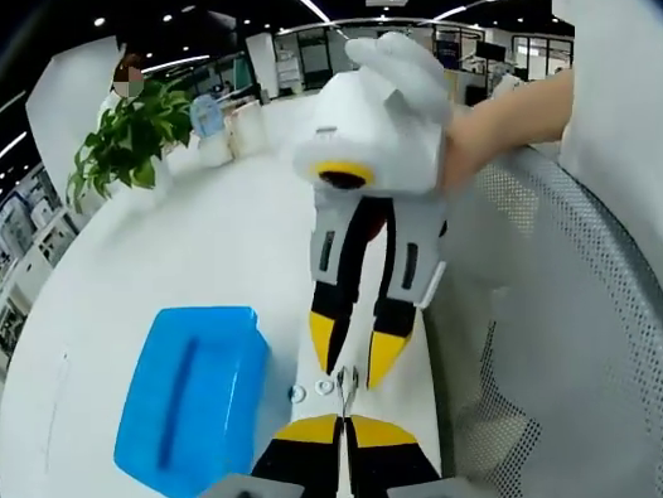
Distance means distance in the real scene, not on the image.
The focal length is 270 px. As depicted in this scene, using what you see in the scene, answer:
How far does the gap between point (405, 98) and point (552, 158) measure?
0.507 ft

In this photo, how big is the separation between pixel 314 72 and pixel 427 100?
6.164m

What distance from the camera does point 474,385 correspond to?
0.182m

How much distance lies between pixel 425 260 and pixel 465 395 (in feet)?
0.450

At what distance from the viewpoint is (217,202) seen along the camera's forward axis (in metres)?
0.497

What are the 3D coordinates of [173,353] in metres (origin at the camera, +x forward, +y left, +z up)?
(0.226, 0.168, -0.102)

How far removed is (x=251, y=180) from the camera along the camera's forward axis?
21.14 inches

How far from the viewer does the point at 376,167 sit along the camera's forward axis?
0.109 m

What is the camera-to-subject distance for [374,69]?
0.094 meters

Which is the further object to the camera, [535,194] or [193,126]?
[193,126]

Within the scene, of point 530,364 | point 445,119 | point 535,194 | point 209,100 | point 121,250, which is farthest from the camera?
point 209,100

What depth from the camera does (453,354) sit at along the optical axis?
21.2cm

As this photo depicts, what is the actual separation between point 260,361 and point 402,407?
0.129m

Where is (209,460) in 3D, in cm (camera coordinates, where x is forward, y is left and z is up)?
(15.5, 11.0, -17.5)

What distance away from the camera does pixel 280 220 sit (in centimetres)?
40.0

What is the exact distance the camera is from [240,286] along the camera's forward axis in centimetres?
30.8

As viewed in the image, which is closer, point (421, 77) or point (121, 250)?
point (421, 77)

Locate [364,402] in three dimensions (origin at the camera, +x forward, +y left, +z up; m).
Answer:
(0.186, -0.026, -0.123)

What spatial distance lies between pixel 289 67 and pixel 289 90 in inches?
21.54

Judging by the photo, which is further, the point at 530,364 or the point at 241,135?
the point at 241,135

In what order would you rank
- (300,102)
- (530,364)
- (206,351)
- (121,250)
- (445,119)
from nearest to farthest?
1. (445,119)
2. (530,364)
3. (206,351)
4. (121,250)
5. (300,102)

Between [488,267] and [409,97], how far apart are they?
0.180 meters

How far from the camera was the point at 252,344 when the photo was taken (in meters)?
0.203
